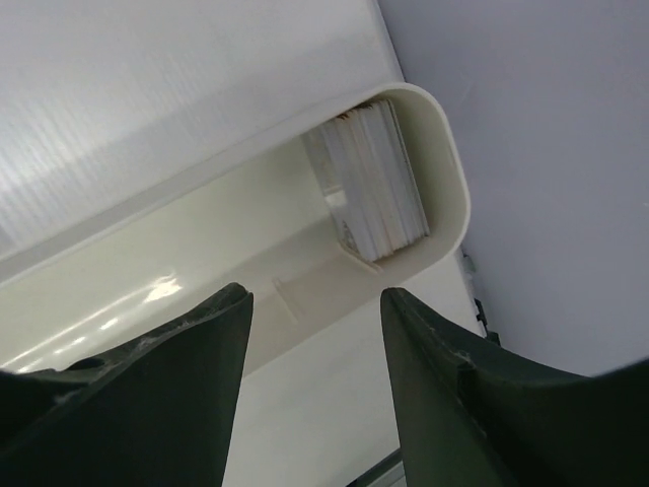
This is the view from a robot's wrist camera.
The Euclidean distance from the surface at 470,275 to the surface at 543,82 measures 7.4 in.
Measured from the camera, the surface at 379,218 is 9.4 in away.
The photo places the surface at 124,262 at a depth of 9.5 in.
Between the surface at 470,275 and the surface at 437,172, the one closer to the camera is the surface at 437,172.
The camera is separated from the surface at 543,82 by 8.3 in.
